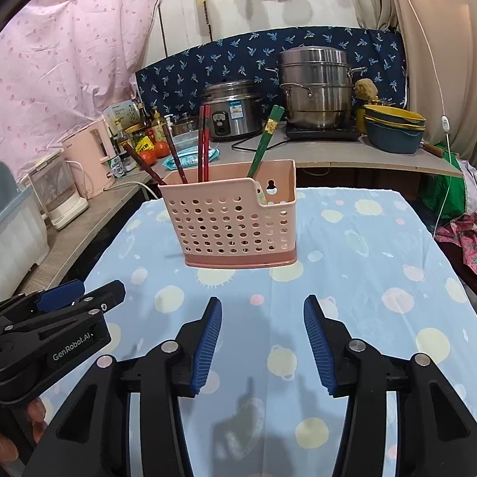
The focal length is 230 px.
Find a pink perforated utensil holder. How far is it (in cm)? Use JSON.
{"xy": [223, 227], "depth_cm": 31.0}
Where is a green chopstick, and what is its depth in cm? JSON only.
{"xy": [276, 115], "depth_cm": 25.9}
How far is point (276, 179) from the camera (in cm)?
32.0
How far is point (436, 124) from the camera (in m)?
0.74
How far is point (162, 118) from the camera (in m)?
0.93
